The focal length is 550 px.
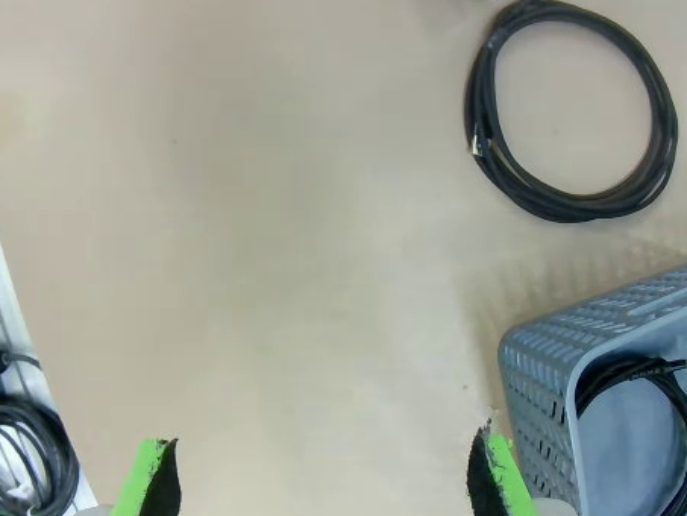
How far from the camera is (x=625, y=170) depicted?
14.36 inches

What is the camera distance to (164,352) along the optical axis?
13.59 inches

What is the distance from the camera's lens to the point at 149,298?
1.127ft

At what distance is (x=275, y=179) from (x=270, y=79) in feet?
0.220

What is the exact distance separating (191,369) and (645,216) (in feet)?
1.126

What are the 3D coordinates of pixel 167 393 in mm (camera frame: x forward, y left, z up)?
(346, 118, -90)

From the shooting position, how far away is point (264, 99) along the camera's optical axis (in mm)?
345

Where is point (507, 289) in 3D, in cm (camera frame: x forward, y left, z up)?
(36.0, -11.1, -2.0)

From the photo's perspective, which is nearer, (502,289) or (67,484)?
(502,289)

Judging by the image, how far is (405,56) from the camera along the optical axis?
35.1cm

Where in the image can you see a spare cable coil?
(11,466)

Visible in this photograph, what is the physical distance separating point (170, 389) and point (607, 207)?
32.4 cm

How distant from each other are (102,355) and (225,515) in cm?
14.1

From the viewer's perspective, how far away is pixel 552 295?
36.3 cm

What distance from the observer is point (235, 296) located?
0.347m

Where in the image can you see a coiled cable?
[655, 436]

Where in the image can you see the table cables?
(572, 110)

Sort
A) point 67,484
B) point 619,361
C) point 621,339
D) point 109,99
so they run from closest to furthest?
point 621,339 → point 109,99 → point 619,361 → point 67,484

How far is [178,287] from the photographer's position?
1.131ft

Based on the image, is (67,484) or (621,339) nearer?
(621,339)
